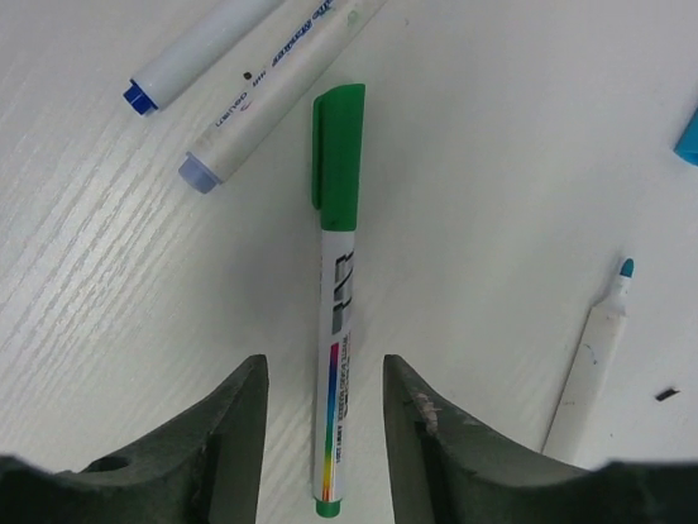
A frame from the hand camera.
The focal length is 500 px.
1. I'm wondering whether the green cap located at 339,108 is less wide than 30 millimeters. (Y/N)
Y.
